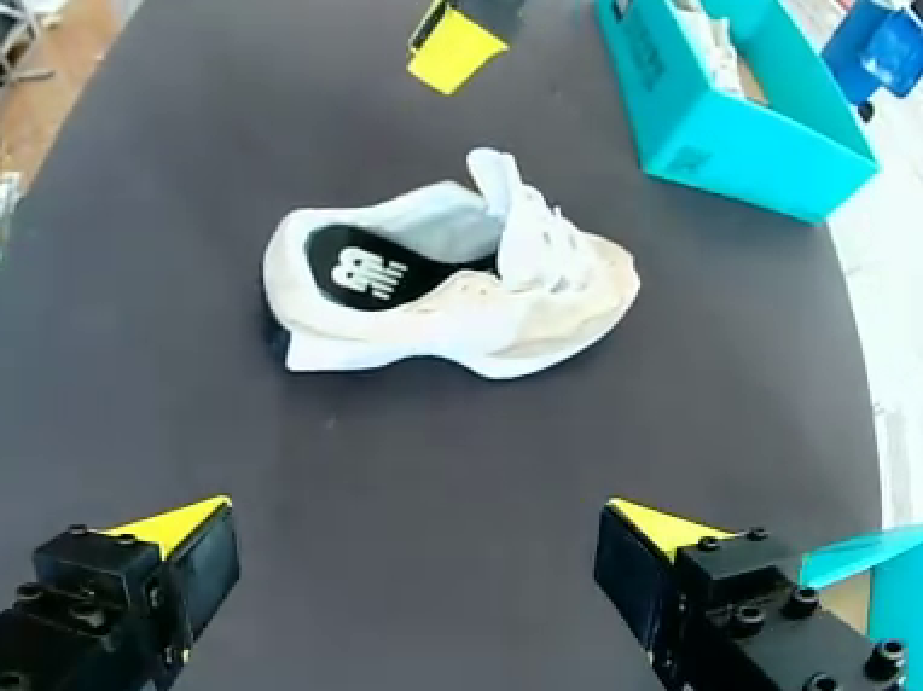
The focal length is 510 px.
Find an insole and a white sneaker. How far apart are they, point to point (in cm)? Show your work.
Insole: at (363, 271), depth ≈ 33.2 cm
White sneaker: at (486, 283), depth ≈ 30.3 cm
Difference in the image plane ≈ 7.8 cm
Depth difference = 33.2 - 30.3 = 2.9 cm
Straight-line distance = √(difference in the image plane² + depth difference²) = √(7.8² + 2.9²) = 8.3 cm
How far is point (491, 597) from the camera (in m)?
0.328
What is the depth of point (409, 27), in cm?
54.4
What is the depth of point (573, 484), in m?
0.368
